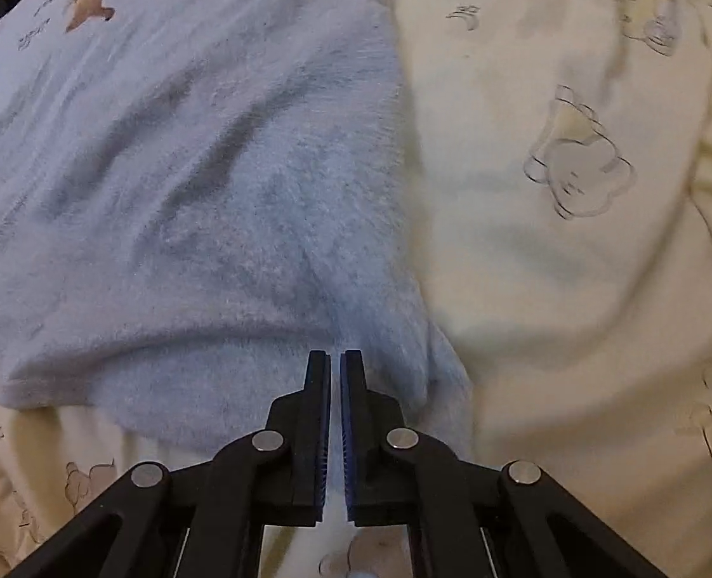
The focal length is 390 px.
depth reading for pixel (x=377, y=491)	2.8in
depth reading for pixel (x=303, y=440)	3.3in
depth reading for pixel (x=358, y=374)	4.2in
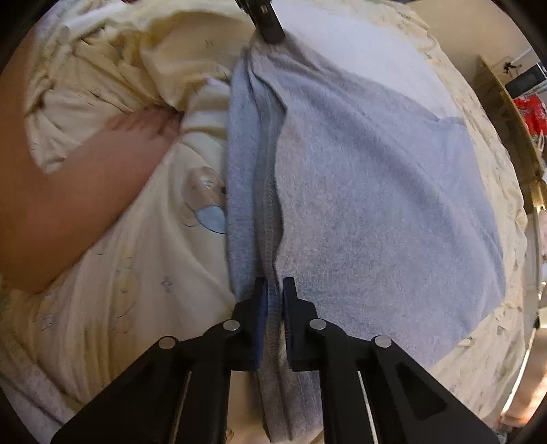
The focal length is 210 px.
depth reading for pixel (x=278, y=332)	4.0in
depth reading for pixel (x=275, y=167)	5.2in
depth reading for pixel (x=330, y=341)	2.6in
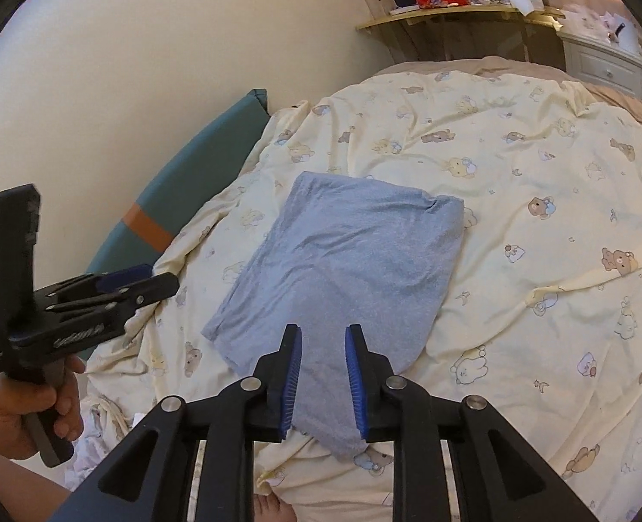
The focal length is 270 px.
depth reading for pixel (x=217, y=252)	20.6in
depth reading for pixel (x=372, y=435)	2.5in
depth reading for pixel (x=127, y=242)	20.9in
